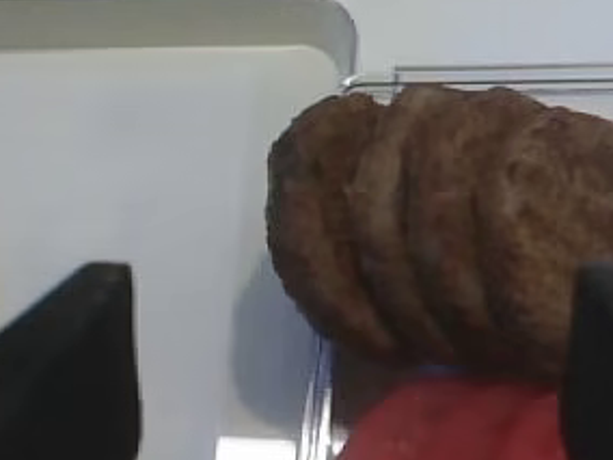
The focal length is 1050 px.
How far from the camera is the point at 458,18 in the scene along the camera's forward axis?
0.43 meters

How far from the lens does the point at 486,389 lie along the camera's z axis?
1.074 ft

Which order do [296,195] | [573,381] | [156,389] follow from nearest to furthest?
1. [573,381]
2. [296,195]
3. [156,389]

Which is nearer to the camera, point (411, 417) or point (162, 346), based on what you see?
point (411, 417)

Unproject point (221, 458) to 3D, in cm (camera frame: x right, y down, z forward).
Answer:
(-2.8, 7.5, 36.1)

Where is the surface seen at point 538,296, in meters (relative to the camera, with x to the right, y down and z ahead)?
(0.068, 0.019, 0.309)

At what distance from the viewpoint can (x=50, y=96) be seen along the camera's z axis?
1.461 ft

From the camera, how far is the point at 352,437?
32.5cm

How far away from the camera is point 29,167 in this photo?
42.9 cm

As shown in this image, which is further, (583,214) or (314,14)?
(314,14)

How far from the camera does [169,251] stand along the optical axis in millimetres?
401

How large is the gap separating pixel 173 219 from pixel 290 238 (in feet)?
0.35

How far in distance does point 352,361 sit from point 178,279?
84mm

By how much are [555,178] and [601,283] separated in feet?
0.71

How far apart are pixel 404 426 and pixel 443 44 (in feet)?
0.56

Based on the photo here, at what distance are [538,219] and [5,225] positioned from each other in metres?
0.21

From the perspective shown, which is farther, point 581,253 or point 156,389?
point 156,389

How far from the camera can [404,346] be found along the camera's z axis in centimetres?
32.9

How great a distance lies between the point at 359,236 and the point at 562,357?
0.229 ft

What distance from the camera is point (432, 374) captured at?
0.34 m

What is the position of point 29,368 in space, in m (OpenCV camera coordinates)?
(-0.024, 0.012, 0.094)

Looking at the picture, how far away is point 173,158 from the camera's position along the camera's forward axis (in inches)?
16.55

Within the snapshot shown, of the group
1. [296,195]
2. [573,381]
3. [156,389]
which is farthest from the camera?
[156,389]
